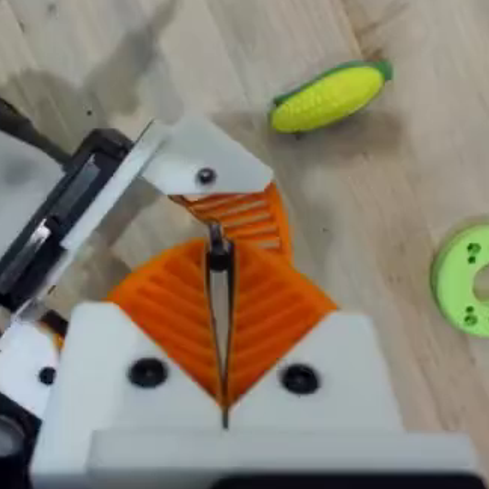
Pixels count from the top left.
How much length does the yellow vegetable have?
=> About 3.6 inches.
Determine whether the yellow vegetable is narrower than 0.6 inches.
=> No.
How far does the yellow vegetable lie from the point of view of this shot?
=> About 15.5 inches.
